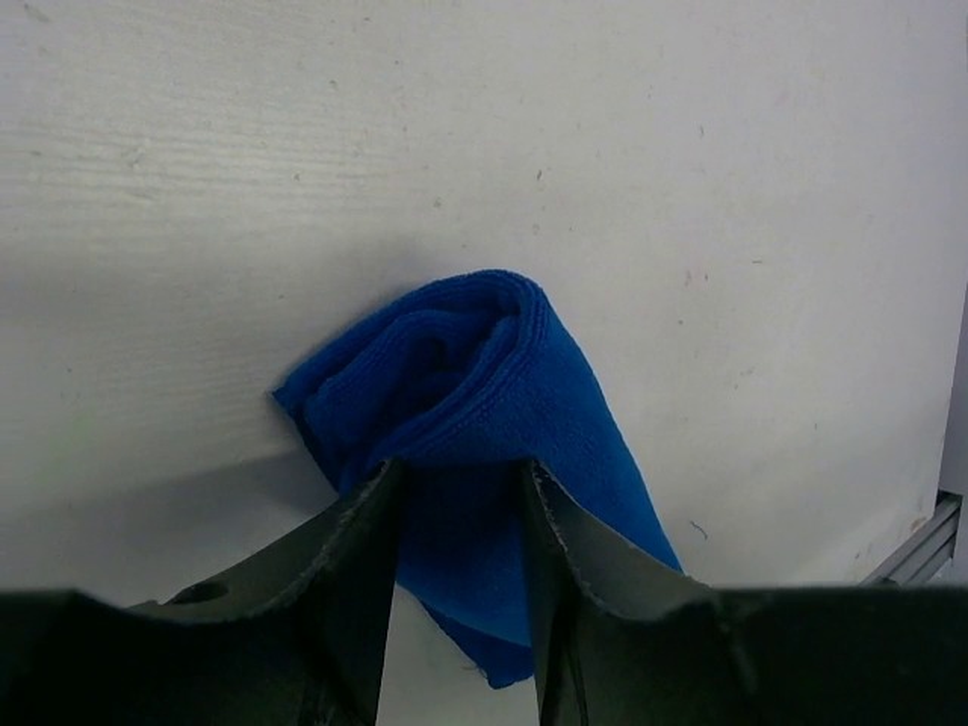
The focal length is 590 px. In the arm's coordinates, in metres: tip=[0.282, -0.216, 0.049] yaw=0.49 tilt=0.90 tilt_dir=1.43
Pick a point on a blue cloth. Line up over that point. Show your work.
Blue cloth: at (465, 378)
Going straight down, the gripper lands at: (461, 465)
Error right in the image ≈ -0.002 m
Error up in the image ≈ 0.024 m
Image right, in the arm's axes = (cos(yaw), sin(yaw)) = (cos(0.49), sin(0.49)) = (0.882, 0.471)
Image up, in the arm's axes = (-sin(yaw), cos(yaw)) = (-0.471, 0.882)
Move = error right · image right + error up · image up = -0.002 · (0.882, 0.471) + 0.024 · (-0.471, 0.882) = (-0.013, 0.020) m
Goal = tip + move = (0.282, -0.216) + (-0.013, 0.020) = (0.269, -0.196) m
Distance to move = √((-0.013)² + 0.020²) = 0.024 m
Lined up before the move (within 0.02 m)? 0.024 ≥ 0.02, so no
